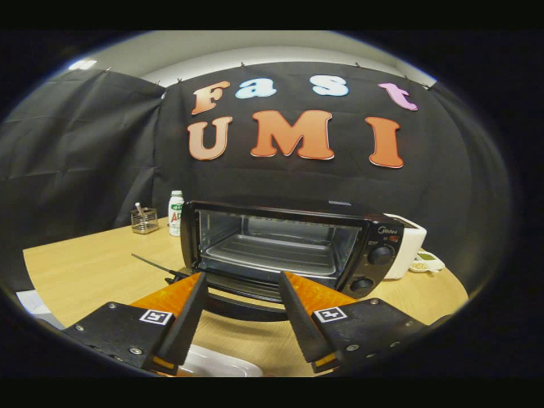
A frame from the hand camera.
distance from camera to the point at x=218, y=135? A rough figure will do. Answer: 0.81 meters
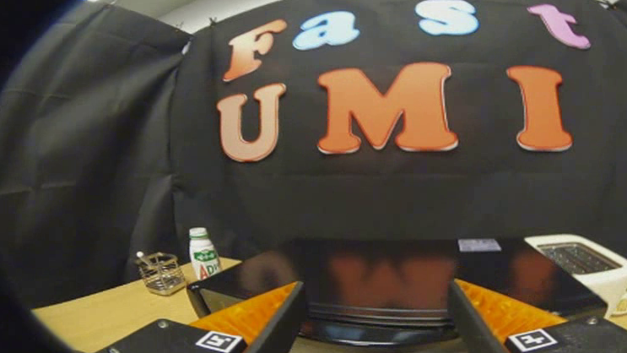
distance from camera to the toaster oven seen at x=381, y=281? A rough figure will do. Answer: 0.25 meters
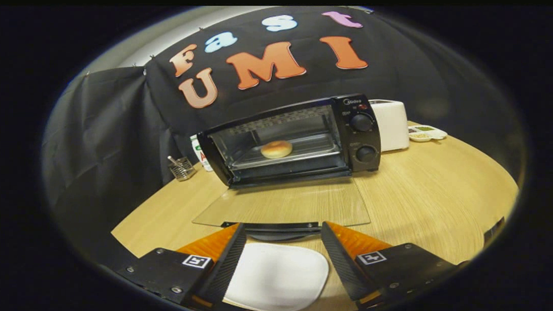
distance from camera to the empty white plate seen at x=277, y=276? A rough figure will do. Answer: 0.14 meters
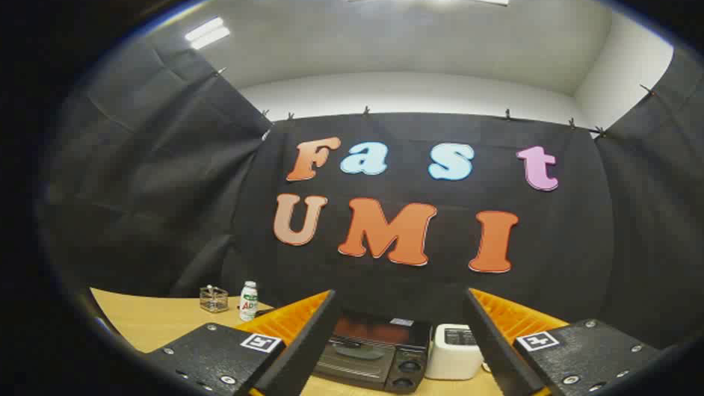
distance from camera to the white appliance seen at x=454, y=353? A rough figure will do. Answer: 0.34 meters
